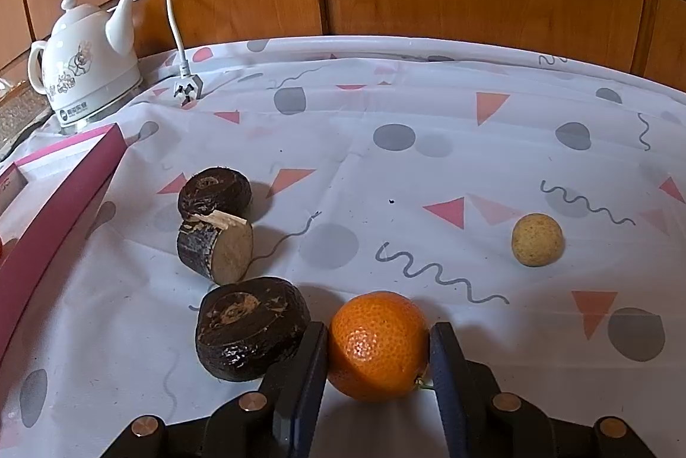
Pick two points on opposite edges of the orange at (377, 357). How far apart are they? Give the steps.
Real span ≈ 3.8 cm
Opposite edges: (377, 401), (379, 291)
Span in pixels = √((379 - 377)² + (401 - 291)²) = 110 px
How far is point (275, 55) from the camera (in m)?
0.392
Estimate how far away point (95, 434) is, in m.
0.100
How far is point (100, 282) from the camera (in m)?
0.153
